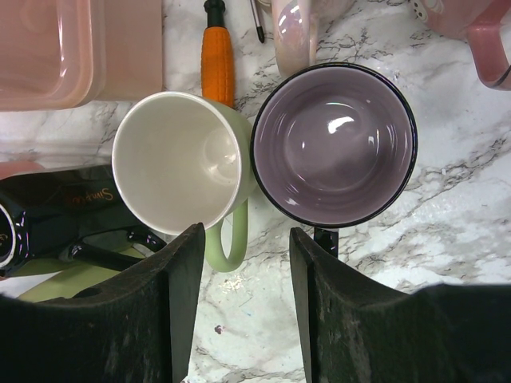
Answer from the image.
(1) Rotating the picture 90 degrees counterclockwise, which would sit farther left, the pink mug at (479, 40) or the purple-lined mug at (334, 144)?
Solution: The pink mug
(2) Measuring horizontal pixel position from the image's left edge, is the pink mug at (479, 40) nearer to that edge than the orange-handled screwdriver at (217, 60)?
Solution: No
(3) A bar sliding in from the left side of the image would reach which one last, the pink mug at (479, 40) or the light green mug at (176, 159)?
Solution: The pink mug
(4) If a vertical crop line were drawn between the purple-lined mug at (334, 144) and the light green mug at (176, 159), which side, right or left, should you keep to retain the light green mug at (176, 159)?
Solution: Left
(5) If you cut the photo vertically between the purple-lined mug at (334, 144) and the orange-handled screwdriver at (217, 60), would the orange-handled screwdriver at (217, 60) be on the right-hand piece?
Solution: No
